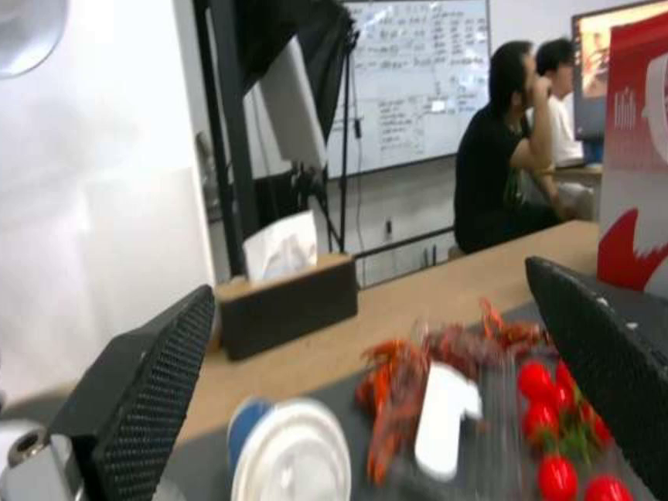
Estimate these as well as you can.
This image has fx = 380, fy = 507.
Input: What is the distance between the tub at [293, 464] and the tissue box at [286, 301], measured point to point?
Output: 0.34 meters.
Input: Please tell me the depth of the tub at [293, 464] as seen from the camera.
Output: 0.26 meters.
Input: Tell me how far into the scene the tissue box at [286, 301] sits, measured from the camera.
Output: 0.59 meters.
Input: Say how far the spot at [359, 59] is from the spot at [577, 187].
Output: 1.52 meters.
Input: the spot at [359, 59] or the spot at [577, 187] nearer to camera
Output: The spot at [577, 187].
